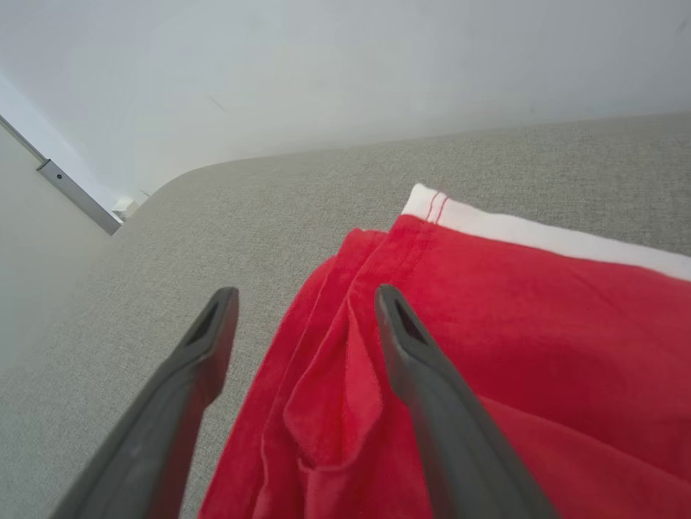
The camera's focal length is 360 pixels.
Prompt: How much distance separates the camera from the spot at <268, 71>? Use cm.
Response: 39.4cm

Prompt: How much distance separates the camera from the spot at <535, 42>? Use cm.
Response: 30.1cm

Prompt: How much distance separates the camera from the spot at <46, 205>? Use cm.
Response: 76.0cm

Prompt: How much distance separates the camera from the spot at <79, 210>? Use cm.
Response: 81.2cm

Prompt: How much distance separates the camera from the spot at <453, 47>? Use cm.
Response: 32.1cm

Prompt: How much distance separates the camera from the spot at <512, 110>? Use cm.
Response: 34.4cm

